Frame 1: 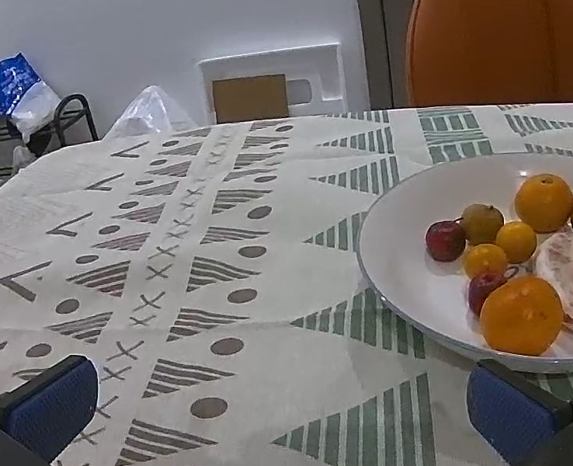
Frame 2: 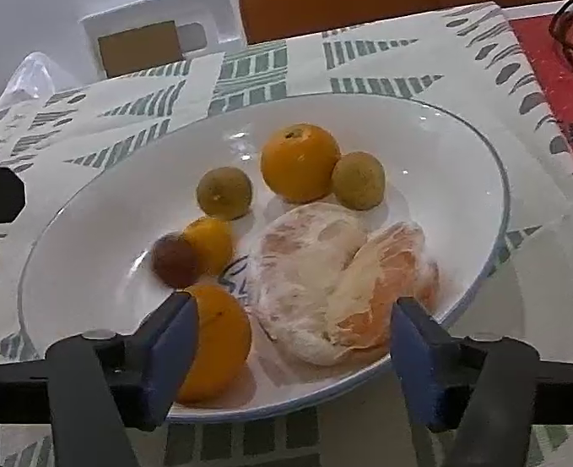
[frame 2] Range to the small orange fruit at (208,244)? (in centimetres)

Around 27.4 centimeters.

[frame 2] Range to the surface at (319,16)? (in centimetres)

Around 68.4 centimeters.

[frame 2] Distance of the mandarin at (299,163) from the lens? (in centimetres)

Around 29.5 centimeters.

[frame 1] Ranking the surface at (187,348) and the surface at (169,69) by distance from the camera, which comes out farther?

The surface at (169,69).

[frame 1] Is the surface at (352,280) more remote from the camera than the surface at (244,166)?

No.

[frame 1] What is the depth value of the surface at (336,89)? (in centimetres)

Around 178.6 centimeters.

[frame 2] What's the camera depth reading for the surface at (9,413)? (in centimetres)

Around 8.8 centimeters.

